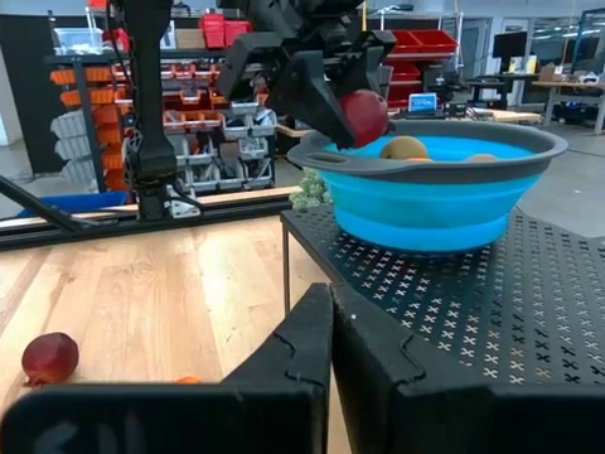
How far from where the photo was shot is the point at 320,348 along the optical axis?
6.8 centimetres

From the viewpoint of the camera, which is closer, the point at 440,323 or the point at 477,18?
the point at 440,323

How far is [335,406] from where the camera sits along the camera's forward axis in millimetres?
356

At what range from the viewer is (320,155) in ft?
0.921

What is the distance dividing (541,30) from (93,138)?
533.8 centimetres

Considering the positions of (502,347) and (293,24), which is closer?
(502,347)

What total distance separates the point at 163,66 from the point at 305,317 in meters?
2.375

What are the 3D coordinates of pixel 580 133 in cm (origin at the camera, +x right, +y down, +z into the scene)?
(377.3, -127.5, 565.2)

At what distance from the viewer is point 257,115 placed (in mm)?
2337

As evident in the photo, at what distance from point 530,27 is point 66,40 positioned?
5149 millimetres

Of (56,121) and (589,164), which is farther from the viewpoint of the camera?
(589,164)

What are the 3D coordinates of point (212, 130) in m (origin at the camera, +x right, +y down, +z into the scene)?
(-0.521, -0.555, 2.334)

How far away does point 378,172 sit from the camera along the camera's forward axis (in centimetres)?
25.0

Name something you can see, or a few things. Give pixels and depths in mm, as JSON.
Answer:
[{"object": "bowl", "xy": [424, 208], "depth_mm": 278}]

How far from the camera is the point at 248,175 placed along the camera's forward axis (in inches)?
96.72

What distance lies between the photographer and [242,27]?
84.16 inches

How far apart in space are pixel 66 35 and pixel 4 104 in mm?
2284

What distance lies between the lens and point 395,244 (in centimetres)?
31.1
